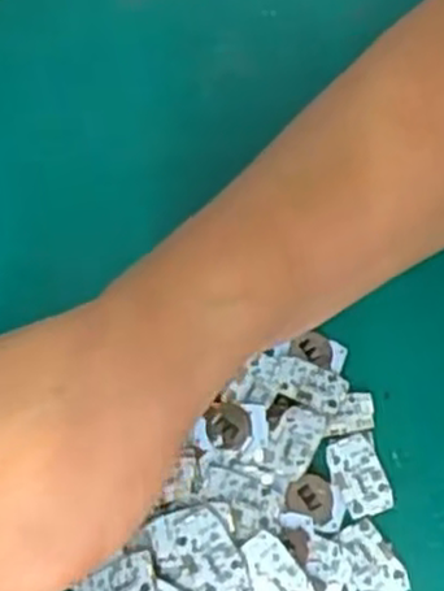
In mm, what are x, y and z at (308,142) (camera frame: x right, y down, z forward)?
(27, -47, 276)

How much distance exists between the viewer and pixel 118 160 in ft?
1.46

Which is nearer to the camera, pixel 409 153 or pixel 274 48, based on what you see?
pixel 409 153

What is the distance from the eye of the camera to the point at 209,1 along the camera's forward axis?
465 mm

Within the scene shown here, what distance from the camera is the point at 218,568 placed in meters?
0.32

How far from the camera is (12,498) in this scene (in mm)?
202

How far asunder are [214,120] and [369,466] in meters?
0.19

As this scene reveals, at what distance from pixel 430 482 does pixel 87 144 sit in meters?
0.23

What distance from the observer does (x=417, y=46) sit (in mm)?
298

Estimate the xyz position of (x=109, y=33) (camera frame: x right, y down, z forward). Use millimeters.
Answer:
(-60, -139, 473)

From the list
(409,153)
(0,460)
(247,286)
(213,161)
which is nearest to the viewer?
(0,460)

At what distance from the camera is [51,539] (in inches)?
7.99

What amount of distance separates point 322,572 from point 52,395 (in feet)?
0.56

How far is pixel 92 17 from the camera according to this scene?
1.557 feet

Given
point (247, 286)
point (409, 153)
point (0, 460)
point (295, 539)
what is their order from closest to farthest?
point (0, 460) < point (247, 286) < point (409, 153) < point (295, 539)

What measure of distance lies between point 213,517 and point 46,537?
13.5 centimetres

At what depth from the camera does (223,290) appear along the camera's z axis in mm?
236

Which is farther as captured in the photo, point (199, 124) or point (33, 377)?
point (199, 124)

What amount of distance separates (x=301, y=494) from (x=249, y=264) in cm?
14.1

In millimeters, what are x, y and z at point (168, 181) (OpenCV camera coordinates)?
(-26, -55, 437)

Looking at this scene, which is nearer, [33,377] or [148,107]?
[33,377]

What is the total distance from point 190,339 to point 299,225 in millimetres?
49

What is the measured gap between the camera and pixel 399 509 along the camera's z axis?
35.3cm
